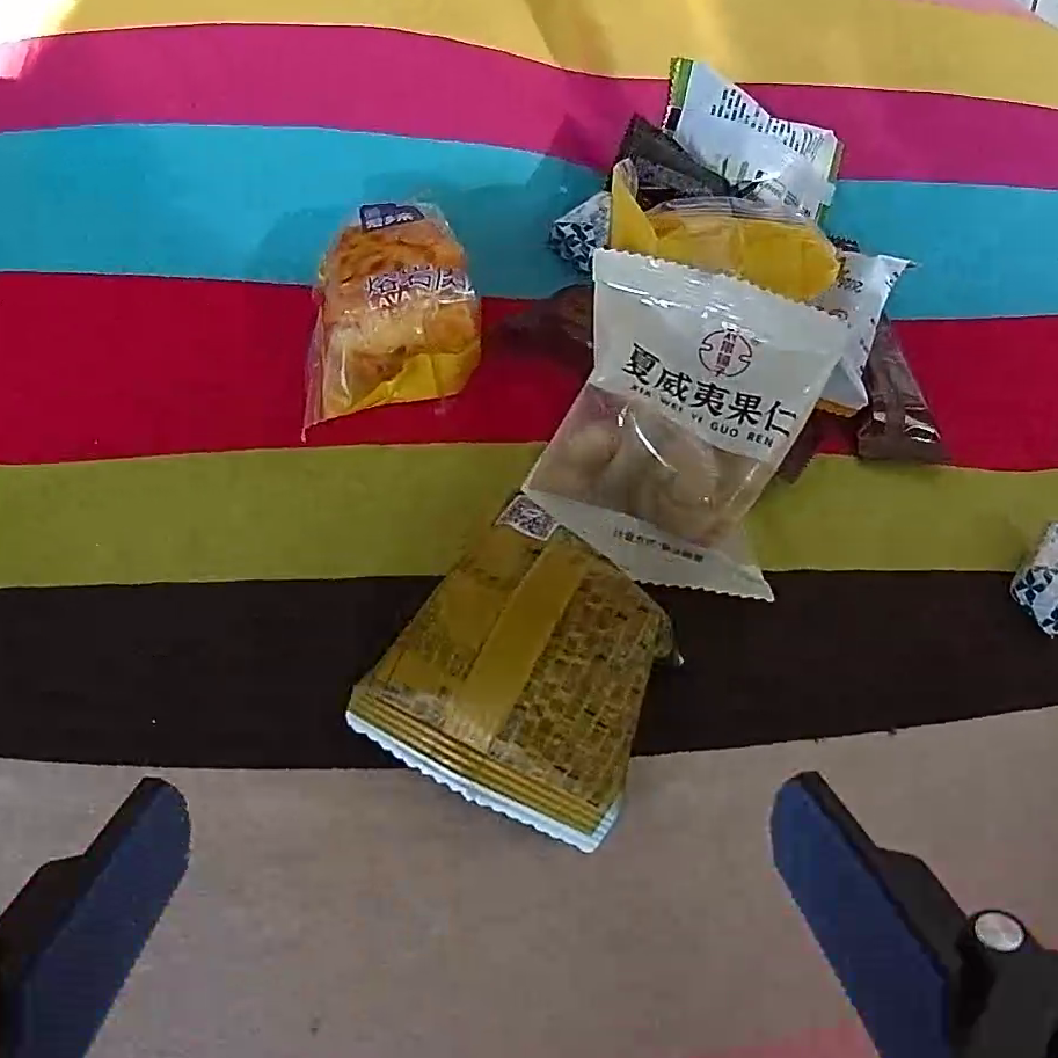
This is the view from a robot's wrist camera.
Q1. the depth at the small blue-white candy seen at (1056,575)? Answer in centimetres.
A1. Around 15.3 cm

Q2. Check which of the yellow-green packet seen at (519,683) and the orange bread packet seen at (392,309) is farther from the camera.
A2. The orange bread packet

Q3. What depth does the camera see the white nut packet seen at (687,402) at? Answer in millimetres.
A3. Around 157 mm

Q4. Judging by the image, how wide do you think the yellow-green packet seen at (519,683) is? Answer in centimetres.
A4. Around 4.3 cm

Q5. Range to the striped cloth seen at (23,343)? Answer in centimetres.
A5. Around 17.5 cm

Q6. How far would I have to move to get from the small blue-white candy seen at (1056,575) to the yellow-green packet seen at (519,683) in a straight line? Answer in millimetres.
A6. Around 159 mm

